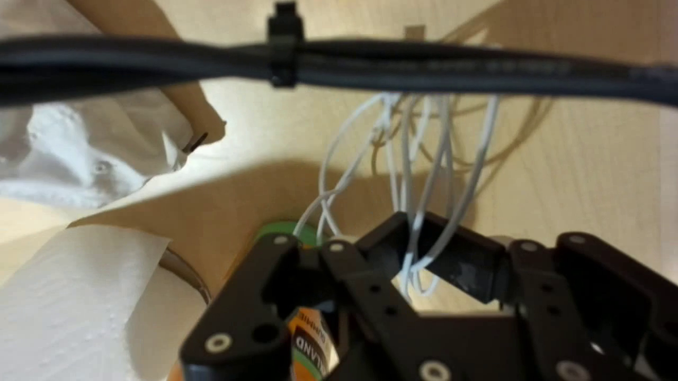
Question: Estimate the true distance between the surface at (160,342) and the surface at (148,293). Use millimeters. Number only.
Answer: 40

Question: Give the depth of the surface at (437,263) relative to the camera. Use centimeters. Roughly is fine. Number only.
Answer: 16

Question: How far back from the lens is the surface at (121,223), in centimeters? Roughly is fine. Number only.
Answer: 34

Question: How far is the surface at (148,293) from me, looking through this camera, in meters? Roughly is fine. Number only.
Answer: 0.32

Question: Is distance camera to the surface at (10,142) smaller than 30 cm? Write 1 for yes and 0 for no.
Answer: 1

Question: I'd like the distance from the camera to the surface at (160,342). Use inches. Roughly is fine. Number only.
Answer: 12

